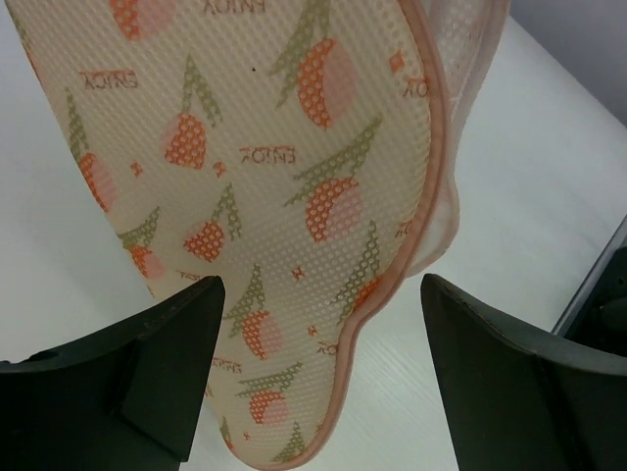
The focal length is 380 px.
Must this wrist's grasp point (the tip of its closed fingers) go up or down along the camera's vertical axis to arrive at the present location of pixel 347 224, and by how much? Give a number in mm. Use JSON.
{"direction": "up", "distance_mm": 24}

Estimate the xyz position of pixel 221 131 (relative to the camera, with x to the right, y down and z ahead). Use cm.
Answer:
(-3.9, -4.2, 15.3)

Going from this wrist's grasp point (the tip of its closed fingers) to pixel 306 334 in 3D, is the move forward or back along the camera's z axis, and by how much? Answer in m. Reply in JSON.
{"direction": "forward", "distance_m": 0.034}

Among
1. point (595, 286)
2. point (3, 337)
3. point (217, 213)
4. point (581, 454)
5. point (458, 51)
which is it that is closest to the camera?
point (581, 454)

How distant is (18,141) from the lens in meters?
0.31

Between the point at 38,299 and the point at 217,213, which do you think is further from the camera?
the point at 38,299

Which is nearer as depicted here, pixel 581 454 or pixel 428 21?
pixel 581 454

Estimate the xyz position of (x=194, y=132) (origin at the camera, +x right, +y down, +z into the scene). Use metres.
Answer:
(-0.050, -0.042, 0.154)

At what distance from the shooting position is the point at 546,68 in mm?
506

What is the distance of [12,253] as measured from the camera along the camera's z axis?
28.6 cm

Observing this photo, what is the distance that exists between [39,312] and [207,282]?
8.72 inches

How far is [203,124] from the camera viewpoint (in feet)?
0.50

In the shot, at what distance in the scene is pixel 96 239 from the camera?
0.30 meters

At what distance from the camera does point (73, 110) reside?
157 mm

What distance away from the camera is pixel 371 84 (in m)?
0.14

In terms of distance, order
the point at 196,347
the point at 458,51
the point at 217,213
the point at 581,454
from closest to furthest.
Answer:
the point at 581,454 → the point at 196,347 → the point at 458,51 → the point at 217,213

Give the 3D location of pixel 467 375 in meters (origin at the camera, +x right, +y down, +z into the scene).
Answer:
(0.040, 0.037, 0.102)

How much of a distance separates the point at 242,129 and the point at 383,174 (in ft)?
0.19

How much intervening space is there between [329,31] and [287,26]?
1.5 centimetres

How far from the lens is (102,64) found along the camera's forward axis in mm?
145

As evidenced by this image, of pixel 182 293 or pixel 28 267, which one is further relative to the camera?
pixel 28 267

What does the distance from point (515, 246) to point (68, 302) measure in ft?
1.37

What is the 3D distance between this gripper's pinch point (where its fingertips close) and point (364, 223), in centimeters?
3.2

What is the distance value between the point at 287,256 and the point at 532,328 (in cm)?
10.2

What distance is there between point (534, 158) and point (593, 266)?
0.14 metres

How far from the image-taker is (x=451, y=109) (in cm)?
14.0

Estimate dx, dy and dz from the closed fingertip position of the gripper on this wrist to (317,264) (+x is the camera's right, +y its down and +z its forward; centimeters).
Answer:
(-0.1, -0.7, 2.0)
